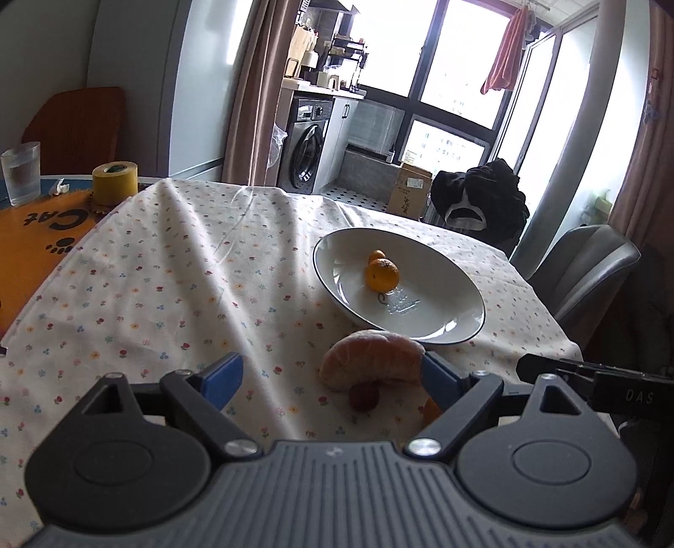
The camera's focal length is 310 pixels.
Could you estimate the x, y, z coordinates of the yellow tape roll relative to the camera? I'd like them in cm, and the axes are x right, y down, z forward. (-33.2, -15.6, 38.0)
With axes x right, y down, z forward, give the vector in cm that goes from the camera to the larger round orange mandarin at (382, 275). (5.8, -0.7, 35.7)
